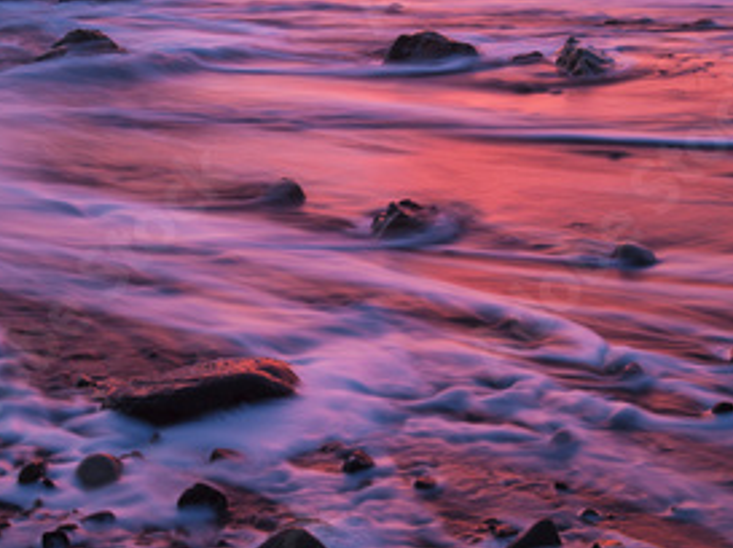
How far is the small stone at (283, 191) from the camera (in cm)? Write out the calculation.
Endpoints: (261, 196), (306, 196)
Physical size: about 15.4 cm
Apparent size = 306 - 261 = 45 px
Focal length: about 1190 px
Distance = focal length * physical size / apparent size = 1190 * 15.4 / 45 = 407.2 cm
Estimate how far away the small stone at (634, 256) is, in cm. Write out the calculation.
Endpoints: (611, 254), (658, 259)
Physical size: about 13.7 cm
Apparent size = sqrt((658 - 611)^2 + (259 - 254)^2) = 47 px
Distance = focal length * physical size / apparent size = 1190 * 13.7 / 47 = 346.9 cm
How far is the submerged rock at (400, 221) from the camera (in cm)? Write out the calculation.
Endpoints: (371, 224), (438, 212)
Physical size: about 21.1 cm
Apparent size = sqrt((438 - 371)^2 + (224 - 212)^2) = 68 px
Distance = focal length * physical size / apparent size = 1190 * 21.1 / 68 = 369.2 cm
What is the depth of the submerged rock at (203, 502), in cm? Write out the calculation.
Endpoints: (177, 499), (229, 514)
Physical size: about 9.5 cm
Apparent size = sqrt((229 - 177)^2 + (514 - 499)^2) = 54 px
Distance = focal length * physical size / apparent size = 1190 * 9.5 / 54 = 209.4 cm
